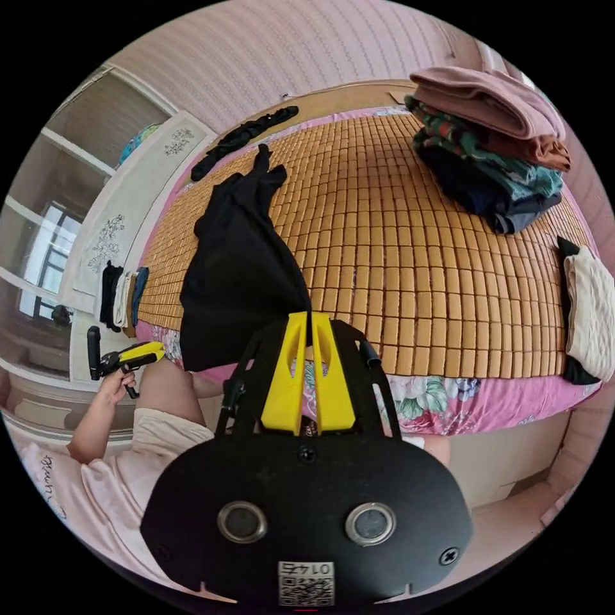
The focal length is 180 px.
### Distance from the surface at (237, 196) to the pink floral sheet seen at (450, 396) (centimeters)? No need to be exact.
About 68 cm.

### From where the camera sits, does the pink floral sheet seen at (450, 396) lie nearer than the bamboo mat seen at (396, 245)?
Yes

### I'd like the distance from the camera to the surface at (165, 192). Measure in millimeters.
Around 973 mm.

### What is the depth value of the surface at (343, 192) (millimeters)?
The depth is 353 mm.

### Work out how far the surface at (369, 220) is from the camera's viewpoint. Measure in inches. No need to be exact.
The camera is 12 in from the surface at (369, 220).

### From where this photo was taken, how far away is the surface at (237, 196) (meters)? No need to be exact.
The depth is 0.45 m.

